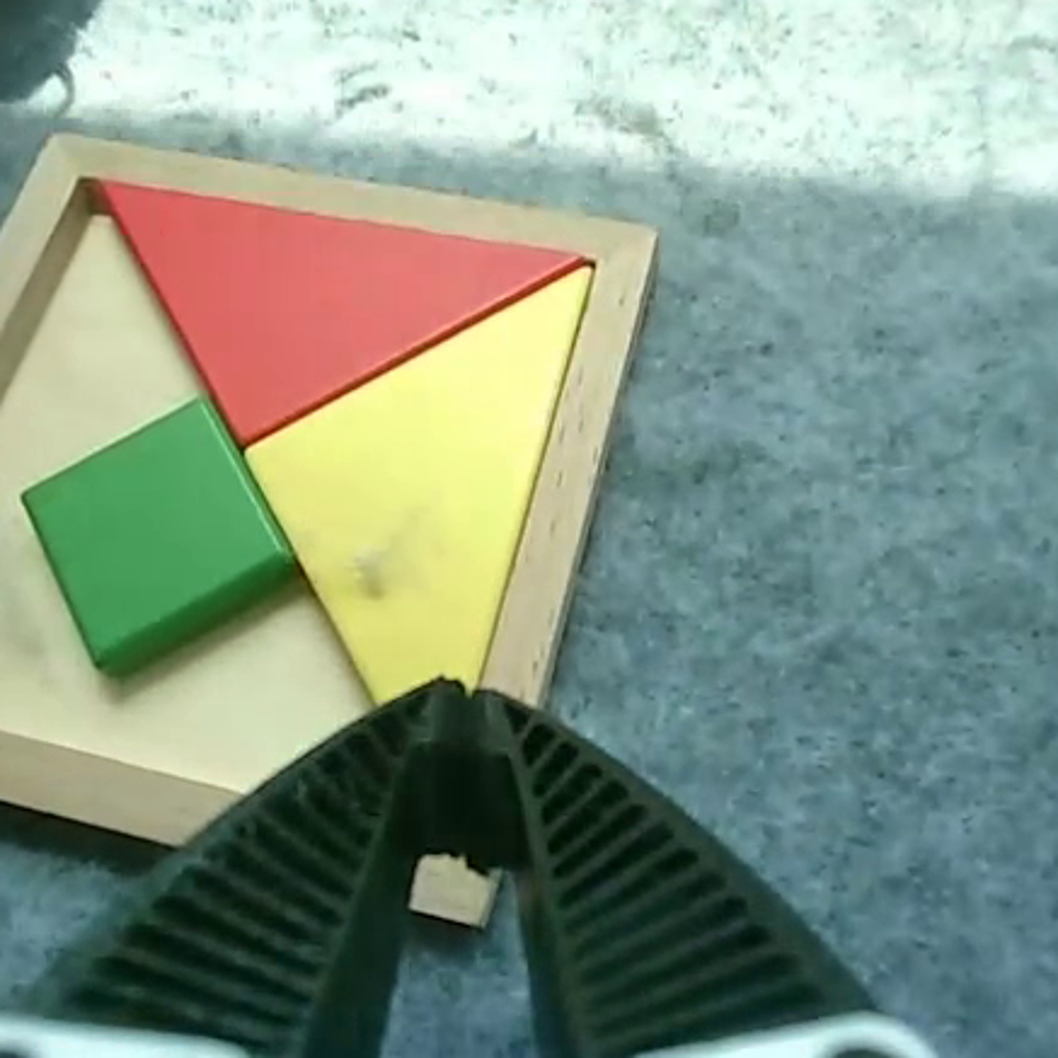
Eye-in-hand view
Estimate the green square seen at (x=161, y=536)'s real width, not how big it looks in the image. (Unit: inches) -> 1.4 inches
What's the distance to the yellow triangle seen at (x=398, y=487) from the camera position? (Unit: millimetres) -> 176 millimetres
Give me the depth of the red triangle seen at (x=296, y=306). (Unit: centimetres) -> 19.2 centimetres
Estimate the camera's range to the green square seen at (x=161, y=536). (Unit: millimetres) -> 174 millimetres
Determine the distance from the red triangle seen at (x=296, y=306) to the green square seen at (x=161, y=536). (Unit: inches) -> 1.8 inches
